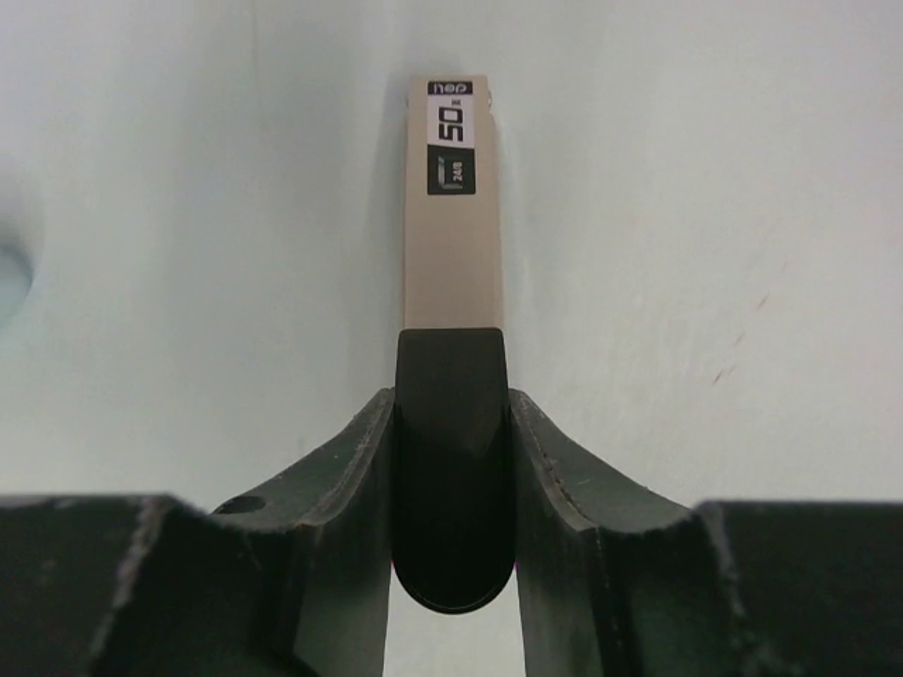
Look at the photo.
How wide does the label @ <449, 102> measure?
0.5 in.
